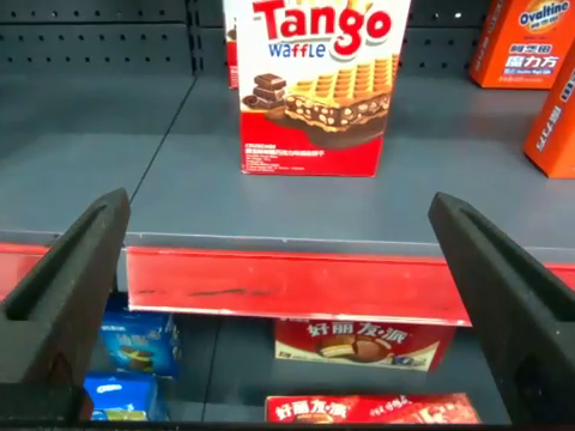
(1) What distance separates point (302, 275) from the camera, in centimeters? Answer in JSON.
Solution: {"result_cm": 23.6}
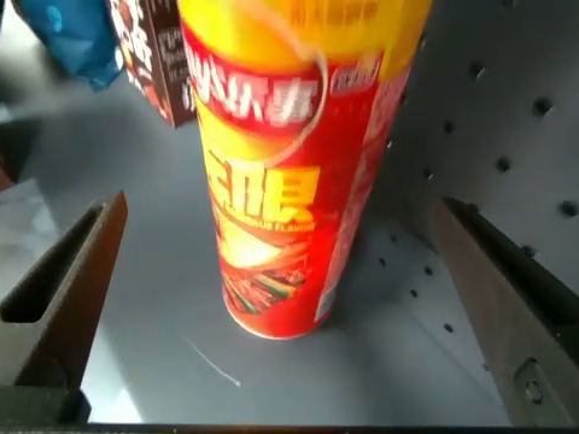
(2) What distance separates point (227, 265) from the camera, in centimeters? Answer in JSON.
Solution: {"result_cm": 18.2}
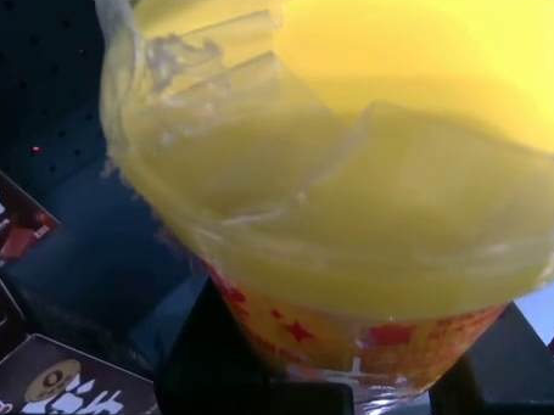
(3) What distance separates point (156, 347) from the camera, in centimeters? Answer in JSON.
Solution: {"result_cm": 27.2}
